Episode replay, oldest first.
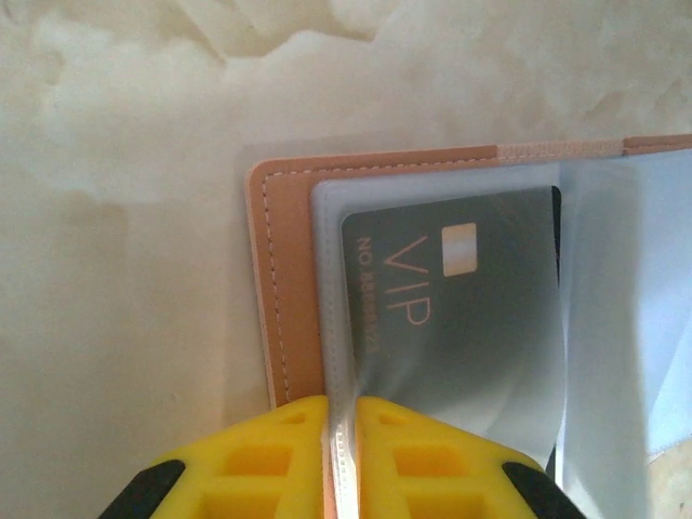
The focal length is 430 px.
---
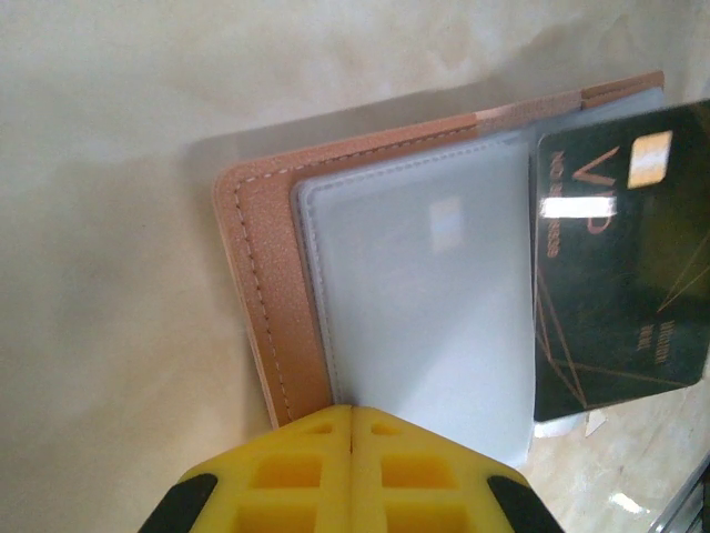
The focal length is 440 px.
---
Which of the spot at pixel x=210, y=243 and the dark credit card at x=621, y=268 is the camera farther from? the dark credit card at x=621, y=268
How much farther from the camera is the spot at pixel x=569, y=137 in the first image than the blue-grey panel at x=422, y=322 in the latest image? 0.037 metres
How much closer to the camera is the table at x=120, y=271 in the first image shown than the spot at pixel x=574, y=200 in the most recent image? 0.020 metres
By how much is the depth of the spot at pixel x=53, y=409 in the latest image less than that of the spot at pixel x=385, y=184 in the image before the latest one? 0.023 metres
